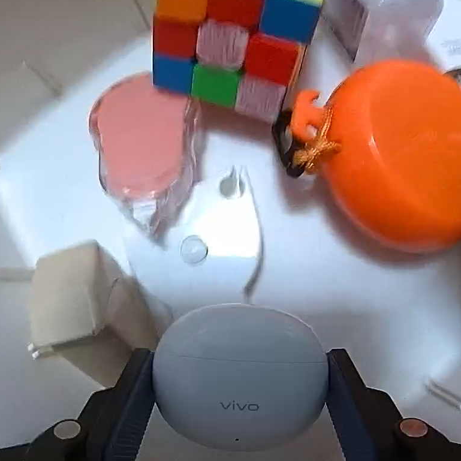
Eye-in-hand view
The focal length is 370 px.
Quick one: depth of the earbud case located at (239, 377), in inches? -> 3.7 inches.
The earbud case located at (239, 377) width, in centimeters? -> 5.0 centimeters.
